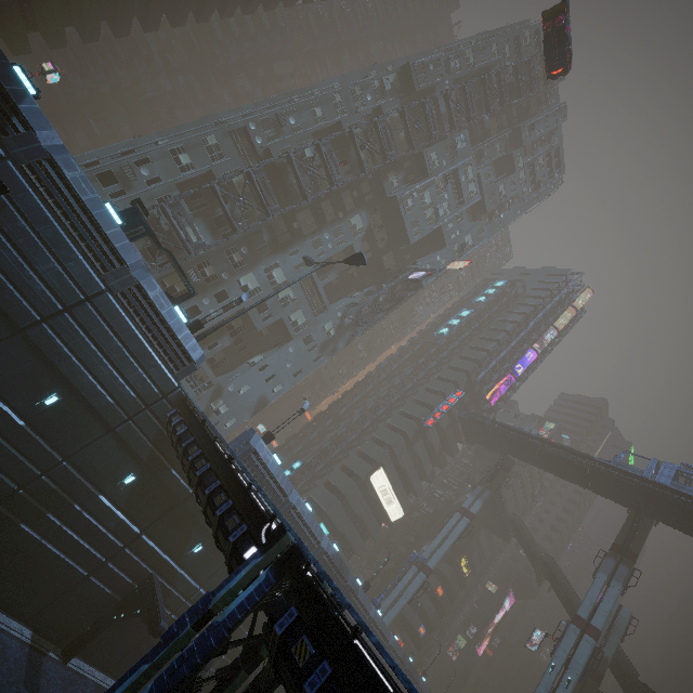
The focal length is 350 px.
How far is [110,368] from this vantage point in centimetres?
1714

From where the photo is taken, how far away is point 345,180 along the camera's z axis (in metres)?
35.8

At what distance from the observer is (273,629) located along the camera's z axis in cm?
746

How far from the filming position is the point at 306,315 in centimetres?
3922

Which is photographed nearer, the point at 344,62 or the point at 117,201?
the point at 117,201

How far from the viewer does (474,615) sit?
74.2 meters

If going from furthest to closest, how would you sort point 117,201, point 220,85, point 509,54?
1. point 220,85
2. point 509,54
3. point 117,201

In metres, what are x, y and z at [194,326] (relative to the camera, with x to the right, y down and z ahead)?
(-9.50, -1.25, 21.64)

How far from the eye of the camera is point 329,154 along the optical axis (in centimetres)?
3666

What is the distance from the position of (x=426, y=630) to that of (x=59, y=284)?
6989cm

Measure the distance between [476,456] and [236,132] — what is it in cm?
5426

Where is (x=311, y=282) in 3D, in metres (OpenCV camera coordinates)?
(-4.05, -7.41, 39.84)

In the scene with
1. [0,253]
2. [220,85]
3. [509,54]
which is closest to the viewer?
[0,253]

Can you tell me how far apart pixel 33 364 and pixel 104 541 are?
10.00 meters

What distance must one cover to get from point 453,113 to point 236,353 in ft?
140

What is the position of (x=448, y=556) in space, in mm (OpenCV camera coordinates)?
(17894, 36640, 60594)

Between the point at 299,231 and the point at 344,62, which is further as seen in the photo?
the point at 344,62

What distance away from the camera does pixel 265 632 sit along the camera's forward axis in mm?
7816

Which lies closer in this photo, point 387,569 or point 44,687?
point 44,687

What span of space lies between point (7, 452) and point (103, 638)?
1232cm

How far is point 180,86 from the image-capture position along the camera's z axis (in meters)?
54.8

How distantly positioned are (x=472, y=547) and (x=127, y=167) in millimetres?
72131

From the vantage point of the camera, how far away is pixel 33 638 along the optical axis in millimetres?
16984
